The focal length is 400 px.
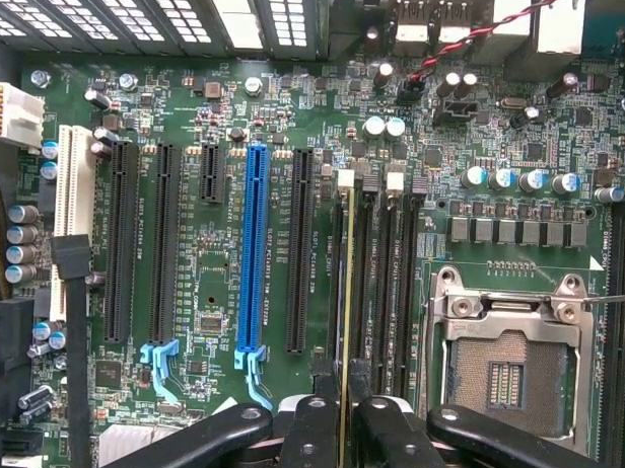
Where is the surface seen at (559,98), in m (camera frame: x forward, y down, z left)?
(0.179, -0.062, -0.112)

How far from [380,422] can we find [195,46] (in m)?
0.166

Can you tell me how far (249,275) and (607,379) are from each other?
0.549ft

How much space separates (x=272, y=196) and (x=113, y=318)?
0.090 metres

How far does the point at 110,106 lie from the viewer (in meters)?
0.185

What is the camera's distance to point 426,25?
6.56 inches

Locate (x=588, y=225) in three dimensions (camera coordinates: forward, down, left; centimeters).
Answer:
(17.9, -0.4, -12.5)

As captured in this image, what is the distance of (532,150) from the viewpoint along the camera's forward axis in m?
0.179

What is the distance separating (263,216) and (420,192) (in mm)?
67

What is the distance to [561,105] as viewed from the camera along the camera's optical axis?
18.0 cm

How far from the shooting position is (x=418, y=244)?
0.181m

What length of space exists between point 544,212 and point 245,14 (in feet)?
0.498

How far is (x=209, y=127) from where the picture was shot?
18.5cm

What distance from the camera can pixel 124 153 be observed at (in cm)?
17.6

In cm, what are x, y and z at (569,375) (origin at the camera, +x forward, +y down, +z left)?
(17.7, 6.4, -11.6)

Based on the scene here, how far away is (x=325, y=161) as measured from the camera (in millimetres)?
182

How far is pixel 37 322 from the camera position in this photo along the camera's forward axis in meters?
0.186

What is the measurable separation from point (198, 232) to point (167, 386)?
0.241 feet
